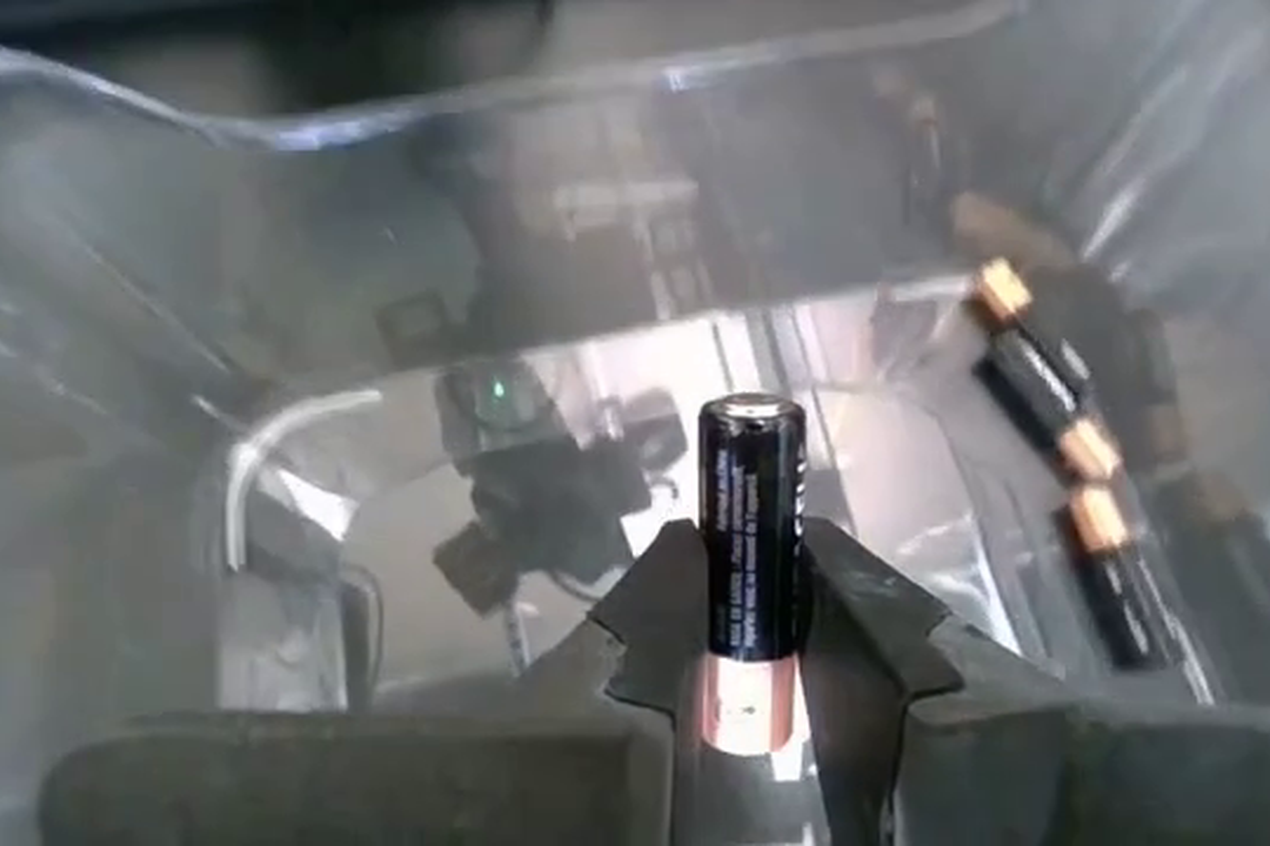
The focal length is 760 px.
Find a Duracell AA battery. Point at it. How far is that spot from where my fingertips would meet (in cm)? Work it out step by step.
Where the fingertips would meet: pixel (729, 556), depth ≈ 10.9 cm
Duracell AA battery: pixel (749, 421), depth ≈ 9.7 cm
Ahead = object depth - fingertip depth = 9.7 - 10.9 = -1.2 cm
Right of the fingertips ≈ 0.1 cm
Down from the fingertips ≈ -1.9 cm
Distance = √(ahead² + right² + down²) = √((-1.2)² + 0.1² + (-1.9)²) = 2.2 cm
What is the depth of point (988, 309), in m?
0.23
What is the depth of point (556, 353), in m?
0.22
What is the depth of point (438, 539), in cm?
19.8
